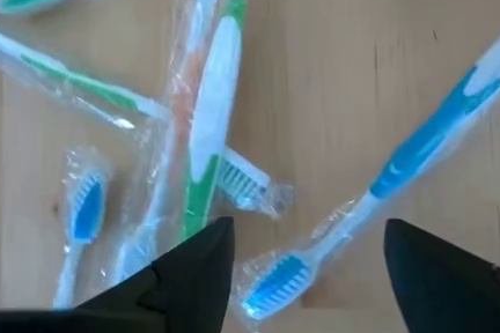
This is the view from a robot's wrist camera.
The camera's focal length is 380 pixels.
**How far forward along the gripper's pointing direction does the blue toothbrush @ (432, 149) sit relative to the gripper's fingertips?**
Approx. 4.0 cm.

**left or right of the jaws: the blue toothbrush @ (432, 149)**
Looks like right.

